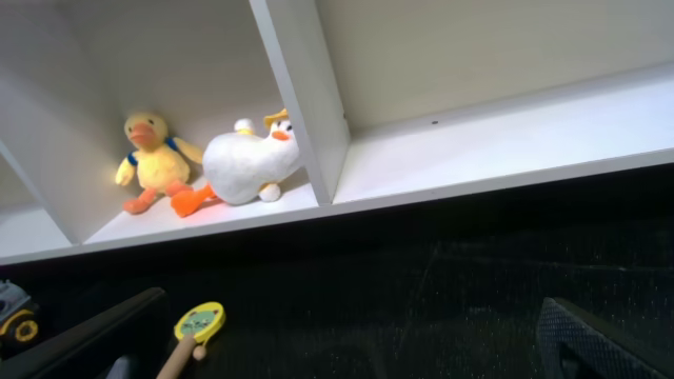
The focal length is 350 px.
100 millimetres forward along the gripper axis — would that still leave it short of the upright divider seen at [305, 100]?
A) No B) Yes
=> B
How much lateral travel brings the tool tip in line with the upright divider seen at [305, 100]?
A) right by 30 millimetres B) left by 30 millimetres
=> B
